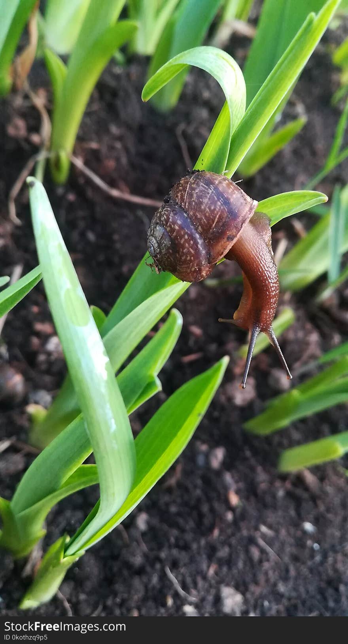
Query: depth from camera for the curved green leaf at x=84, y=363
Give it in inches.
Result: It's about 3.7 inches away.
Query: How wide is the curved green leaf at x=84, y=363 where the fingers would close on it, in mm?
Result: 7 millimetres, roughly.
